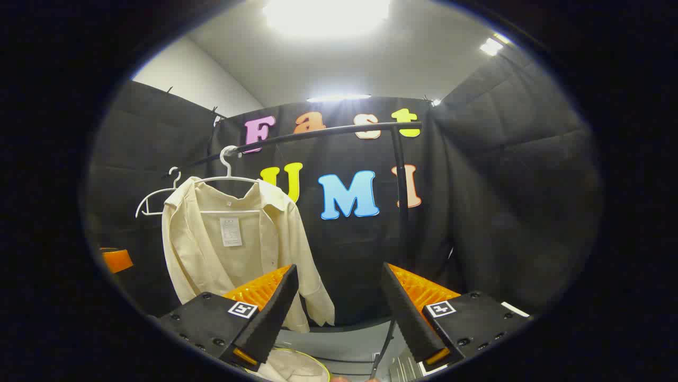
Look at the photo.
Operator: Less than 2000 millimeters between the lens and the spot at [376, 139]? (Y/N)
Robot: Y
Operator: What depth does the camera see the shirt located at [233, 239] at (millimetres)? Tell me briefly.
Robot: 366 millimeters or so.
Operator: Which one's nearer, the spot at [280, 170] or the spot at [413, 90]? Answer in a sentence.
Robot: It's the spot at [280, 170].
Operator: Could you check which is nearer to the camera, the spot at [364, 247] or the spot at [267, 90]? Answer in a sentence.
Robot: I'd say the spot at [364, 247].
